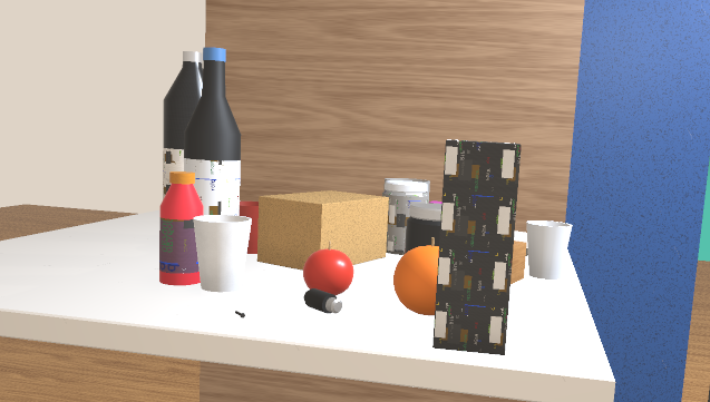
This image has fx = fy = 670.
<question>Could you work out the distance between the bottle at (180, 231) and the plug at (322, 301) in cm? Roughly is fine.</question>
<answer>22</answer>
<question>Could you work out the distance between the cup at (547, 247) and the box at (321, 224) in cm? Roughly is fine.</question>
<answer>33</answer>
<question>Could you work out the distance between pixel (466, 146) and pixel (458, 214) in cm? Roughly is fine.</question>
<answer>6</answer>
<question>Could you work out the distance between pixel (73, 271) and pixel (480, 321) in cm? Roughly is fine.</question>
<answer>56</answer>
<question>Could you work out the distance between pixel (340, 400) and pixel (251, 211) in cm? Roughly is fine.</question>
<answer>84</answer>
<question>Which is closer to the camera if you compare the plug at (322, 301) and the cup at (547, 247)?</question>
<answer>plug</answer>
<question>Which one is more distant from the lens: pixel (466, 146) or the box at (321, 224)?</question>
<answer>box at (321, 224)</answer>
